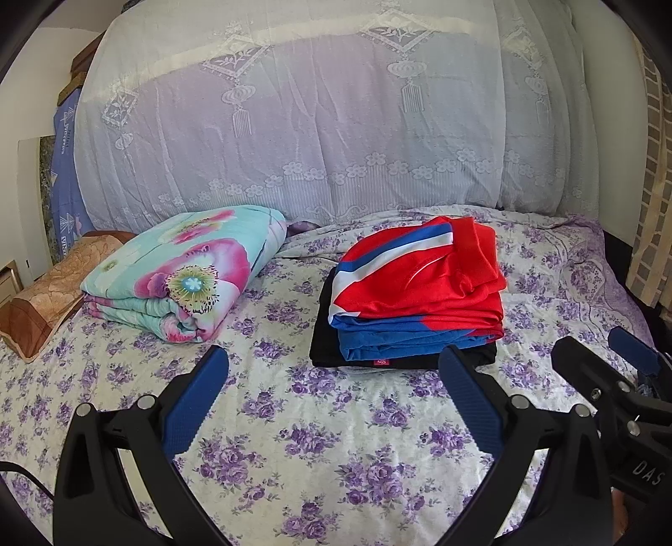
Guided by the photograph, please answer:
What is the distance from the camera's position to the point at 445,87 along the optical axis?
461 millimetres

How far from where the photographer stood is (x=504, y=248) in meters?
0.499

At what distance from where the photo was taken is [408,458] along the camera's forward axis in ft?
0.717

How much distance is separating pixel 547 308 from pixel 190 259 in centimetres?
73.6

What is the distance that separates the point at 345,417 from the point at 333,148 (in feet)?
1.918

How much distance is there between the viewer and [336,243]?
0.606 meters

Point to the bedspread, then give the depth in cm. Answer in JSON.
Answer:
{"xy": [336, 441], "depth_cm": 24.7}

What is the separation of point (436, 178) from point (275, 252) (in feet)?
1.432

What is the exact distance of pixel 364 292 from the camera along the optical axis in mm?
324

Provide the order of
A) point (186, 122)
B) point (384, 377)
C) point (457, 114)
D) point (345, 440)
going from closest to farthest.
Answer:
point (345, 440)
point (384, 377)
point (457, 114)
point (186, 122)

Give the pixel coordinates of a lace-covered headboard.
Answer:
(336,126)

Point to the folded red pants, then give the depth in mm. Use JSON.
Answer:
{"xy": [429, 277], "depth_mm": 301}

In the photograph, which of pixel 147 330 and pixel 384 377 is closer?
pixel 384 377

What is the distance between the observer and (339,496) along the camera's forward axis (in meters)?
0.186

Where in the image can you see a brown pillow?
(46, 303)

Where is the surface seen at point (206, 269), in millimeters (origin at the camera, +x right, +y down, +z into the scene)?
(-214, -12, 402)

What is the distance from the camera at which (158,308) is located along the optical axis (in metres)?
0.359

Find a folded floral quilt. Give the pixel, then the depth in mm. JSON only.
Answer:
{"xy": [185, 273], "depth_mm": 376}

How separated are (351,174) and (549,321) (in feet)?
1.921

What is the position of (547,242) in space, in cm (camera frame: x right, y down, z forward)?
(54.0, -8.7, 48.5)

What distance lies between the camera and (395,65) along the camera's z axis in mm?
472
